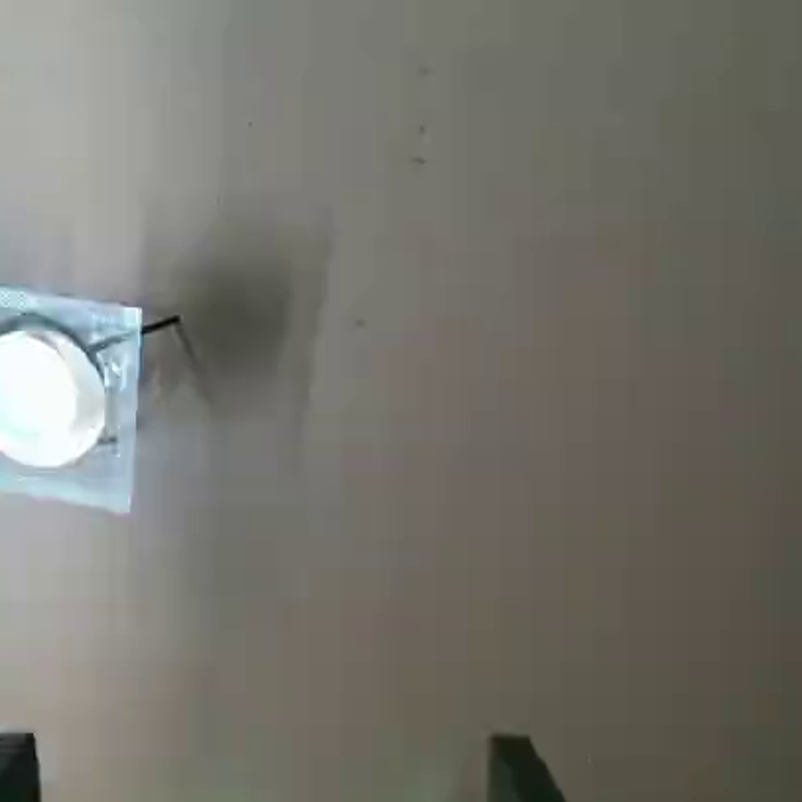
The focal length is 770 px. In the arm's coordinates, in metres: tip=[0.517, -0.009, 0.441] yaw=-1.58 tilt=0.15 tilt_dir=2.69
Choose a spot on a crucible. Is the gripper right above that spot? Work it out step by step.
Crucible: pixel (36, 395)
Where the gripper would land: (341, 403)
Error right in the picture ≈ -0.174 m
Error up in the picture ≈ 0.026 m
Picture right, in the arm's axes = (cos(yaw), sin(yaw)) = (cos(-1.58), sin(-1.58)) = (-0.009, -1.000)
Picture up, in the arm's axes = (-sin(yaw), cos(yaw)) = (1.000, -0.009)
Move = error right · picture right + error up · picture up = -0.174 · (-0.009, -1.000) + 0.026 · (1.000, -0.009) = (0.028, 0.174) m
Target = tip + move = (0.517, -0.009) + (0.028, 0.174) = (0.545, 0.165) m
Distance to move = √(0.028² + 0.174²) = 0.176 m
Lined up (within 0.02 m)? 0.176 ≥ 0.02, so no
